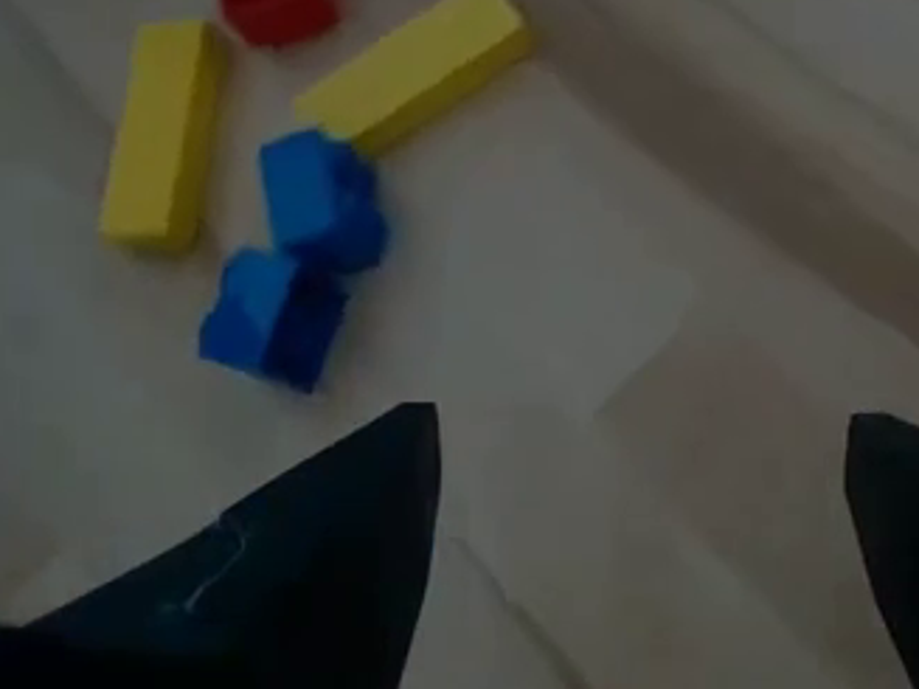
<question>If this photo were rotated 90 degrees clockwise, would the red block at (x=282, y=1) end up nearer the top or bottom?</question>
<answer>Top.</answer>
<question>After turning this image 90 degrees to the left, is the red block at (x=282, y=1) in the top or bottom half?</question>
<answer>Bottom.</answer>
